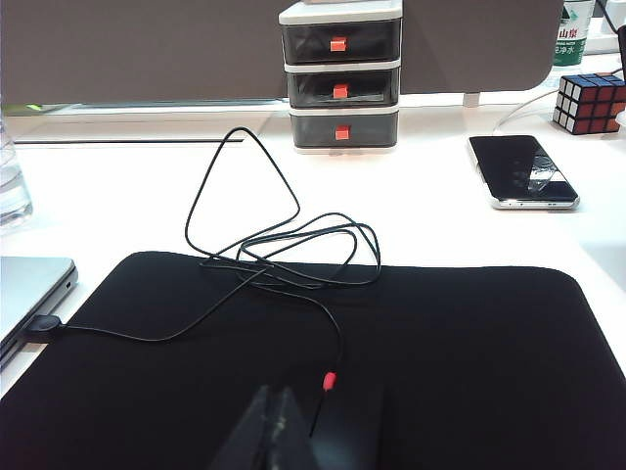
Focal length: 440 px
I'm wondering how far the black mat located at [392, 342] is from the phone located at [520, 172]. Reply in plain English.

Straight line: 261 mm.

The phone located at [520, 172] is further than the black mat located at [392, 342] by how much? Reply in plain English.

The phone located at [520, 172] is 166 mm farther back.

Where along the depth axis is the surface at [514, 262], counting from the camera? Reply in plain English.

Maybe 343 mm.

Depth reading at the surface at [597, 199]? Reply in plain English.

It's 412 mm away.

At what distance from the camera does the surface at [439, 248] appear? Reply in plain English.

It's roughly 367 mm from the lens.

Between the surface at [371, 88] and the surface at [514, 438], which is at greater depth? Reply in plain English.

That's the surface at [371, 88].

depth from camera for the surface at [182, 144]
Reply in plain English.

That's 612 mm.

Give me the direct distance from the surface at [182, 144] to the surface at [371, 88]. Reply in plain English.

About 273 mm apart.

